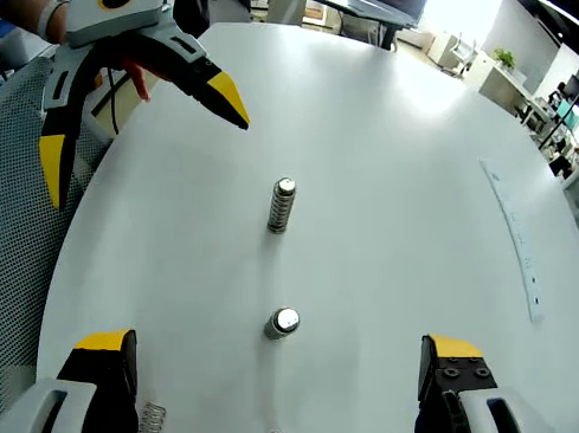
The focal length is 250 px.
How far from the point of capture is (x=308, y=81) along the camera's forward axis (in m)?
0.366

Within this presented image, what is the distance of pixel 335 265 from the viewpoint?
20.8 centimetres

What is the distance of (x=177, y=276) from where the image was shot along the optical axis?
7.04 inches

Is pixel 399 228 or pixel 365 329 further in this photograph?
pixel 399 228

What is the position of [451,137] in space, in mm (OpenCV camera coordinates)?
(295, -140, 369)

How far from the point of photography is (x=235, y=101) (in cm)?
16.8

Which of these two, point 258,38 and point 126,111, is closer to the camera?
point 258,38

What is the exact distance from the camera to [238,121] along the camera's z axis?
0.177 metres

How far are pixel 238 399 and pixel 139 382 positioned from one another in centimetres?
7.5

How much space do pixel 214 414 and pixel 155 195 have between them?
19.5 centimetres

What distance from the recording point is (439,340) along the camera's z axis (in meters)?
0.093

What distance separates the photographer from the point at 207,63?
0.513 feet

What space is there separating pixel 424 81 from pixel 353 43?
213 mm

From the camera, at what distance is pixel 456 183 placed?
301 millimetres

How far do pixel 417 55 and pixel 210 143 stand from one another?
4108 mm

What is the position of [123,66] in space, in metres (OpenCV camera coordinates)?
(-0.154, -0.143, 0.167)

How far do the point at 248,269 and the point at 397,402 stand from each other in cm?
17.2

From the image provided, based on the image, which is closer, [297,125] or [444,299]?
[444,299]

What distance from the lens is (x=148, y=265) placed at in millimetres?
178

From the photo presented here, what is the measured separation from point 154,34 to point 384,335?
30.2 centimetres

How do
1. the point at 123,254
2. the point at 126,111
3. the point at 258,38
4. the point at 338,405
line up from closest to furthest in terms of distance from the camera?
the point at 338,405 < the point at 123,254 < the point at 258,38 < the point at 126,111

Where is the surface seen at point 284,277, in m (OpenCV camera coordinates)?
(-0.003, 0.048, 0.195)

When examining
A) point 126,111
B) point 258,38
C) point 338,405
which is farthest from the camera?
point 126,111
